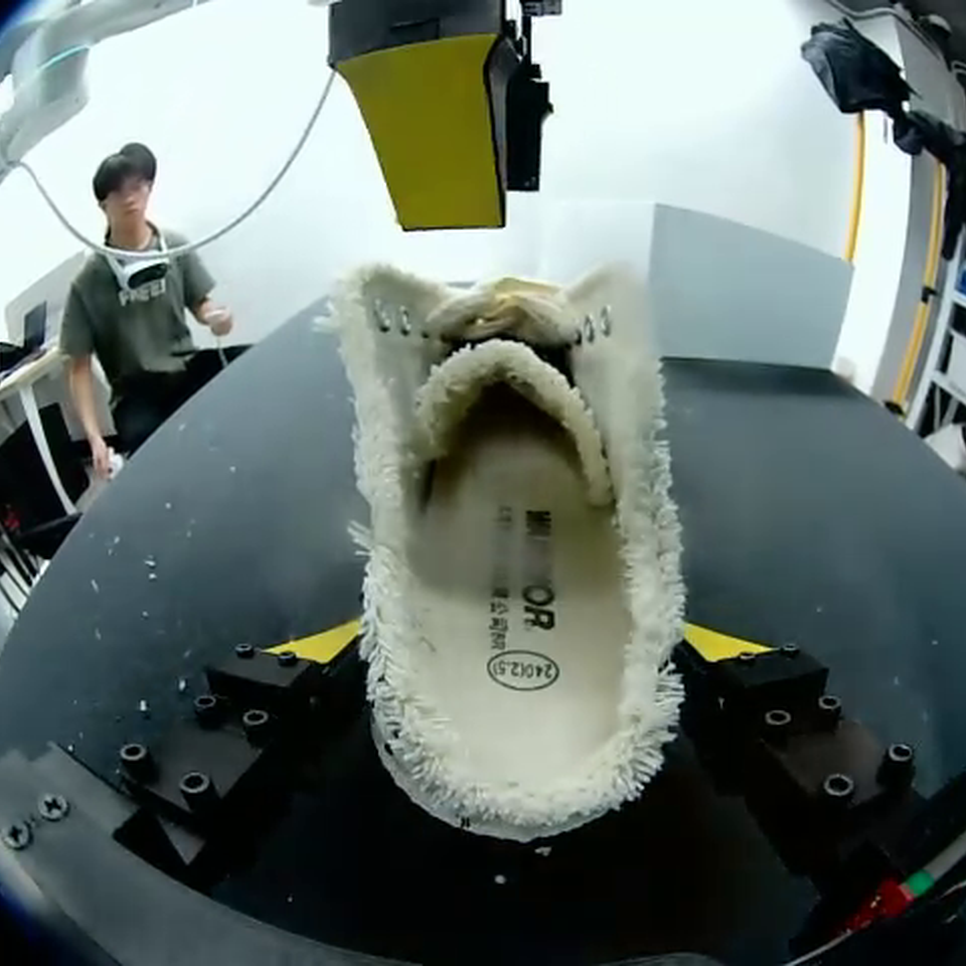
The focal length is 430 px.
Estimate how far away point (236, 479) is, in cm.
19.0
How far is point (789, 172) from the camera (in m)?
1.226
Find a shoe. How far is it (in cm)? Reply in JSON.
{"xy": [516, 584], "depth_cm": 12.0}
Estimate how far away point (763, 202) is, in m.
1.325
